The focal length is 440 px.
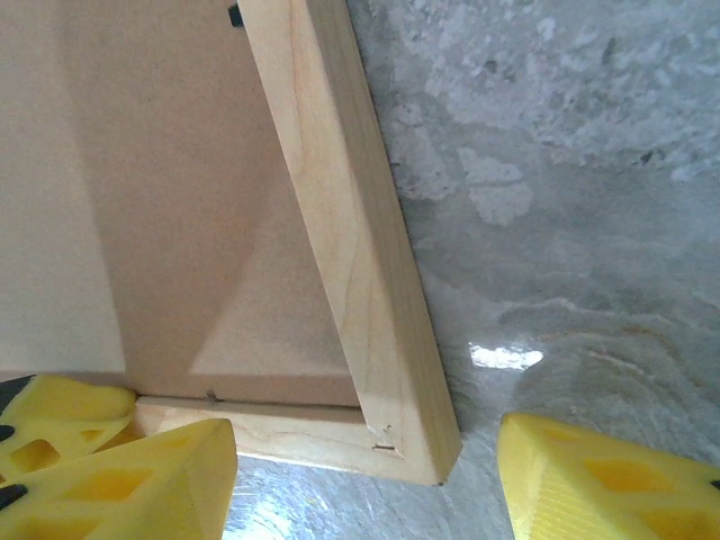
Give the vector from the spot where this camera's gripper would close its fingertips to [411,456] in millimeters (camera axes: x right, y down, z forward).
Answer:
(10, 5, 3)

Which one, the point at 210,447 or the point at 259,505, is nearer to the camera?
the point at 210,447

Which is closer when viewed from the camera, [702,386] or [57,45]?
[702,386]

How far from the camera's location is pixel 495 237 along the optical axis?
88mm

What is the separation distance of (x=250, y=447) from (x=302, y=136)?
0.091m

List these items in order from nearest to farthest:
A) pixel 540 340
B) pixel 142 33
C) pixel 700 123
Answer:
pixel 700 123
pixel 540 340
pixel 142 33

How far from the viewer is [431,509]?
120 millimetres

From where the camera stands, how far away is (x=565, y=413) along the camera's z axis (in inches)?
3.59

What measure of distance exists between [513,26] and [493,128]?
0.056 feet

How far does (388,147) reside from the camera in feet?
0.306

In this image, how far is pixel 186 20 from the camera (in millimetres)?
103

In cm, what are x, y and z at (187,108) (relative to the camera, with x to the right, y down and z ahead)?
(-4.4, -4.1, 11.0)

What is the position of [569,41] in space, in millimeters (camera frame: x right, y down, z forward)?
(34, -38, 71)

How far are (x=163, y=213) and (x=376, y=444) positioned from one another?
87mm

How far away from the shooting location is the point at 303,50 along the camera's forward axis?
8.0 centimetres

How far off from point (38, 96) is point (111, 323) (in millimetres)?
80

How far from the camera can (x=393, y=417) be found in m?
0.095

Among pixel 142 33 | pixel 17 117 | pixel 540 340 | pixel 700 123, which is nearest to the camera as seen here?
pixel 700 123

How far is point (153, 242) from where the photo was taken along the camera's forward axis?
13.3cm

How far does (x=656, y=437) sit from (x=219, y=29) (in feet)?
0.408

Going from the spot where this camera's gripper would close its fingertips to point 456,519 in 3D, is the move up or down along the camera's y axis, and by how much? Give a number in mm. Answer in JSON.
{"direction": "down", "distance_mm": 31}

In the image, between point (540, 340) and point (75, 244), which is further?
point (75, 244)

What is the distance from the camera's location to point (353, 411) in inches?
4.24

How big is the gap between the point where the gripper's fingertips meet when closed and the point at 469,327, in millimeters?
32

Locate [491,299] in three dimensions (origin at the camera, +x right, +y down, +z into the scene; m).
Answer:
(0.027, 0.006, 0.092)

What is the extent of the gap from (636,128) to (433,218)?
0.127 ft

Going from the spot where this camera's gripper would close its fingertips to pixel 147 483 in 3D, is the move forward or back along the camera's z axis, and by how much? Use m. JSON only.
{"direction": "back", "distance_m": 0.027}
